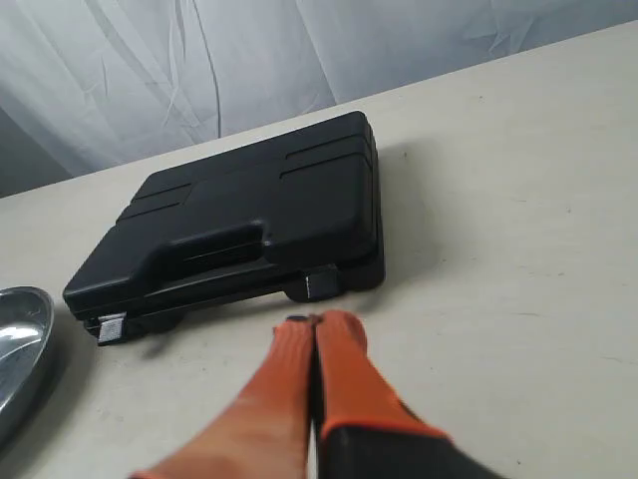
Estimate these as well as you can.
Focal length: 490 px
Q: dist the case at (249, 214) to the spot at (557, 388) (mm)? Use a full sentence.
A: The distance separating the case at (249, 214) and the spot at (557, 388) is roughly 255mm.
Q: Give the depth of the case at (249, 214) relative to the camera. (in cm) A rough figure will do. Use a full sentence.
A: The range from the camera to the case at (249, 214) is 41cm.
